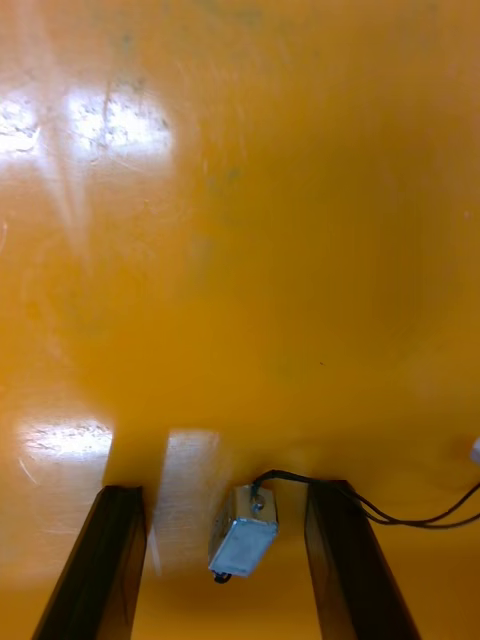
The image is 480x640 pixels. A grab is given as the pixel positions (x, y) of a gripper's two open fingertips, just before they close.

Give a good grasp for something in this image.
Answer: [[170, 520], [296, 555]]

